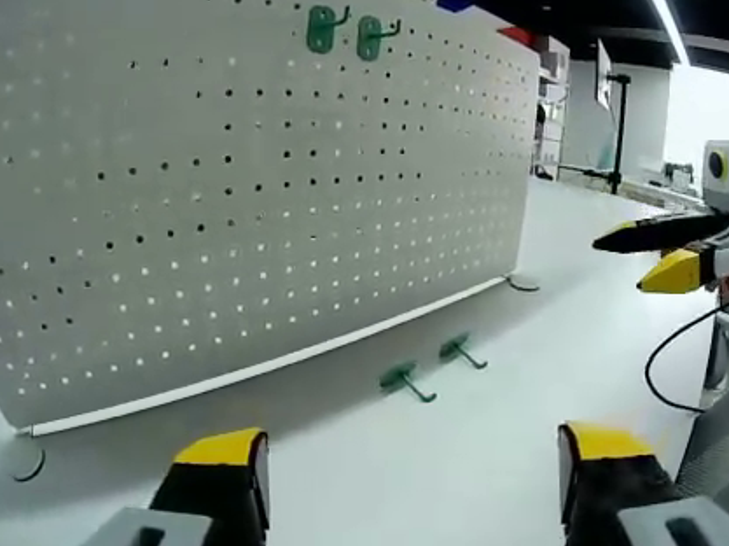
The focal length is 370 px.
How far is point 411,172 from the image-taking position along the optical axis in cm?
38.4

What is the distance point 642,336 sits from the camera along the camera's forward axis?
0.401 meters

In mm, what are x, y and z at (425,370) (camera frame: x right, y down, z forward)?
(61, 100, 368)

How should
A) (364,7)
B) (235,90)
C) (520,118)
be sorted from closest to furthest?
(235,90) < (364,7) < (520,118)

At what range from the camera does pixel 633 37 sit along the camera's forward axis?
314.1 cm

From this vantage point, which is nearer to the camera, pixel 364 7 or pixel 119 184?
pixel 119 184

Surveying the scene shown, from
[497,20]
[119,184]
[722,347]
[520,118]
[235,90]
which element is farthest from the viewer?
[497,20]

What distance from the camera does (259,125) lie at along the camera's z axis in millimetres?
274

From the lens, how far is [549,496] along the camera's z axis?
0.693 feet

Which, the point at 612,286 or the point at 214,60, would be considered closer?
the point at 214,60

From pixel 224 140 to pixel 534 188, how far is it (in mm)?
1598

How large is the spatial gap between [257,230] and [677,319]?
0.613 m

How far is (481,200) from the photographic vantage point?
47.2 cm

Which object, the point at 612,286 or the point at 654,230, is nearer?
the point at 654,230

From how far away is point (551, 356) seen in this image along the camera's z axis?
380mm

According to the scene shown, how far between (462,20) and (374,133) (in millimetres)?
186

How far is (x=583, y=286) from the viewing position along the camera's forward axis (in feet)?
1.841

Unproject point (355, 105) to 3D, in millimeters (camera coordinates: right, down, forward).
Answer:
(-11, -153, 316)

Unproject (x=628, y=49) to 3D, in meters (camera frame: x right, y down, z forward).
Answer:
(3.600, -3.147, 3.476)

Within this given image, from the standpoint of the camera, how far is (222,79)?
0.786 ft

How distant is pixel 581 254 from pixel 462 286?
0.394 metres

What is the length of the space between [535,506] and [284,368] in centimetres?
26.6

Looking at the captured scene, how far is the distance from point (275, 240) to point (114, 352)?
6.97 inches
